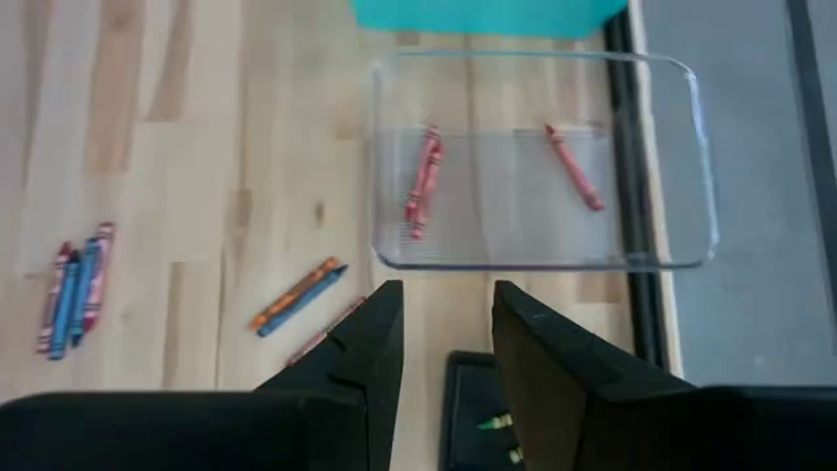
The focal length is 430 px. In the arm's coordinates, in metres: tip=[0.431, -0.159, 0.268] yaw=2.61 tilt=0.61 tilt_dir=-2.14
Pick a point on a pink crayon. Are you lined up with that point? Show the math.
Pink crayon: at (106, 233)
Where the gripper would land if lowered vertically: (417, 330)
Gap right in the image ≈ -0.270 m
Gap up in the image ≈ 0.078 m
Image right, in the arm's axes = (cos(yaw), sin(yaw)) = (cos(2.61), sin(2.61)) = (-0.862, 0.507)
Image up, in the arm's axes = (-sin(yaw), cos(yaw)) = (-0.507, -0.862)
Move = gap right × image right + gap up × image up = -0.270 × (-0.862, 0.507) + 0.078 × (-0.507, -0.862) = (0.193, -0.204) m
New position = tip + move = (0.431, -0.159) + (0.193, -0.204) = (0.624, -0.363) m
Distance to move = √(0.193² + (-0.204)²) = 0.281 m
Lined up (within 0.02 m)? 0.281 ≥ 0.02, so no
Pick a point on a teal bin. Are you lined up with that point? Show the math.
Teal bin: at (553, 18)
Where the gripper would land if lowered vertically: (417, 330)
Gap right in the image ≈ 0.124 m
Gap up in the image ≈ 0.281 m
Image right, in the arm's axes = (cos(yaw), sin(yaw)) = (cos(2.61), sin(2.61)) = (-0.862, 0.507)
Image up, in the arm's axes = (-sin(yaw), cos(yaw)) = (-0.507, -0.862)
Move = gap right × image right + gap up × image up = 0.124 × (-0.862, 0.507) + 0.281 × (-0.507, -0.862) = (-0.249, -0.179) m
New position = tip + move = (0.431, -0.159) + (-0.249, -0.179) = (0.182, -0.338) m
Distance to move = √((-0.249)² + (-0.179)²) = 0.307 m
Lined up (within 0.02 m)? 0.307 ≥ 0.02, so no
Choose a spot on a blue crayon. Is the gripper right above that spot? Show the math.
Blue crayon: at (71, 268)
Where the gripper would land if lowered vertically: (417, 330)
Gap right in the image ≈ -0.294 m
Gap up in the image ≈ 0.048 m
Image right, in the arm's axes = (cos(yaw), sin(yaw)) = (cos(2.61), sin(2.61)) = (-0.862, 0.507)
Image up, in the arm's axes = (-sin(yaw), cos(yaw)) = (-0.507, -0.862)
Move = gap right × image right + gap up × image up = -0.294 × (-0.862, 0.507) + 0.048 × (-0.507, -0.862) = (0.229, -0.190) m
New position = tip + move = (0.431, -0.159) + (0.229, -0.190) = (0.660, -0.349) m
Distance to move = √(0.229² + (-0.190)²) = 0.298 m
Lined up (within 0.02 m)? 0.298 ≥ 0.02, so no
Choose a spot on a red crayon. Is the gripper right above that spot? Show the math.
Red crayon: at (582, 183)
Where the gripper would land if lowered vertically: (417, 330)
Gap right in the image ≈ 0.150 m
Gap up in the image ≈ 0.131 m
Image right, in the arm's axes = (cos(yaw), sin(yaw)) = (cos(2.61), sin(2.61)) = (-0.862, 0.507)
Image up, in the arm's axes = (-sin(yaw), cos(yaw)) = (-0.507, -0.862)
Move = gap right × image right + gap up × image up = 0.150 × (-0.862, 0.507) + 0.131 × (-0.507, -0.862) = (-0.196, -0.037) m
New position = tip + move = (0.431, -0.159) + (-0.196, -0.037) = (0.235, -0.196) m
Distance to move = √((-0.196)² + (-0.037)²) = 0.199 m
Lined up (within 0.02 m)? 0.199 ≥ 0.02, so no
